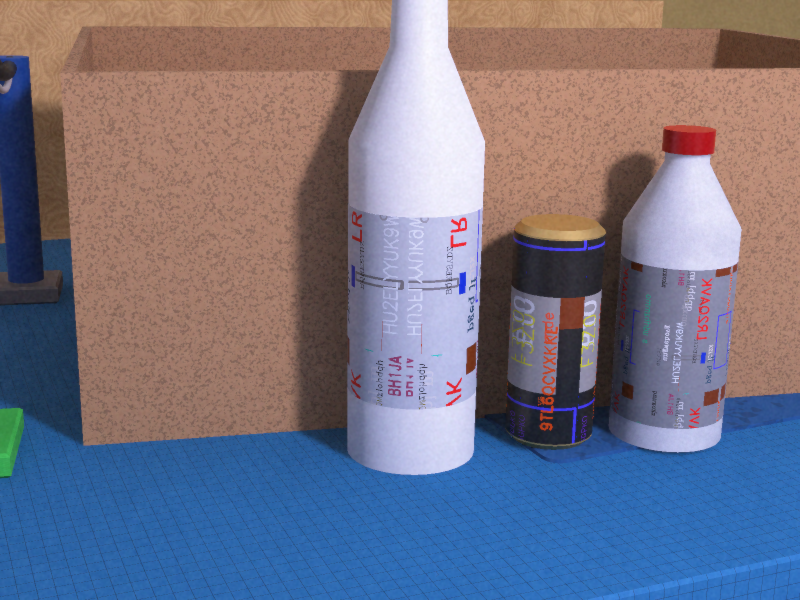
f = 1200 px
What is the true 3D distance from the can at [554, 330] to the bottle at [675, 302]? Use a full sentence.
As the crow flies, the can at [554, 330] to the bottle at [675, 302] is 2.8 inches.

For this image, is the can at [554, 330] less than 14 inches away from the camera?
no

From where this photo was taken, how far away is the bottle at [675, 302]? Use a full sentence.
Looking through the camera, the bottle at [675, 302] is about 27.2 inches away.

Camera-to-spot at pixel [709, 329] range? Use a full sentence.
The image puts the spot at pixel [709, 329] at a depth of 27.4 inches.

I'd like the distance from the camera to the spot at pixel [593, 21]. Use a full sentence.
The spot at pixel [593, 21] has a depth from the camera of 56.7 inches.

